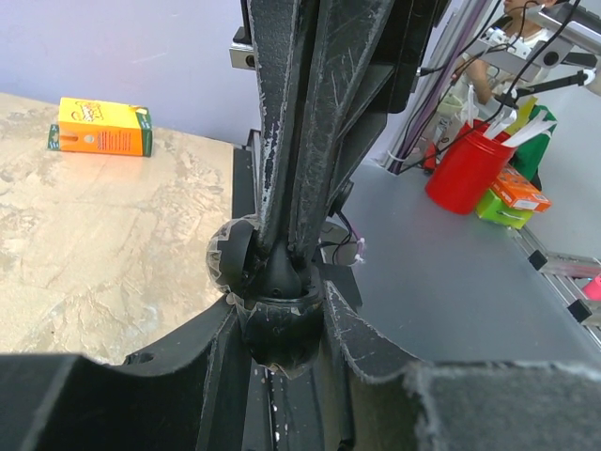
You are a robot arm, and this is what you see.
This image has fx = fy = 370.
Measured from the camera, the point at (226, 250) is 105 millimetres away.
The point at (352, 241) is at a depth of 534 millimetres.
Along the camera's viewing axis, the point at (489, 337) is 485 millimetres out.
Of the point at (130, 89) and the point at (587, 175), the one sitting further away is the point at (587, 175).
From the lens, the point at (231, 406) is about 90 millimetres away.
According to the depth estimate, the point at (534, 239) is 716 millimetres from the camera.
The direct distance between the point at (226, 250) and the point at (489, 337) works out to 485 millimetres.
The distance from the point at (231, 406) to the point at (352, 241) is 454 millimetres.
